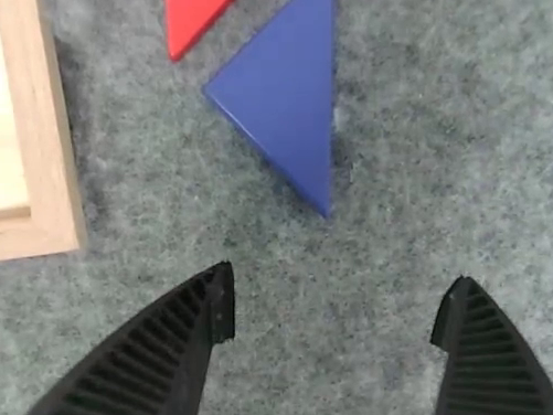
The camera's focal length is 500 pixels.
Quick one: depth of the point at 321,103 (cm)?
The point at 321,103 sits about 13.2 centimetres away.
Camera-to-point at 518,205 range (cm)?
I'd estimate 15.1 centimetres.
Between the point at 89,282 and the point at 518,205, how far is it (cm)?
Straight line: 12.7 centimetres.
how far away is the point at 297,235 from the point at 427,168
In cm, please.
Best guess: 4.3 centimetres.
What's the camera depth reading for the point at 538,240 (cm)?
It's 15.3 centimetres away.
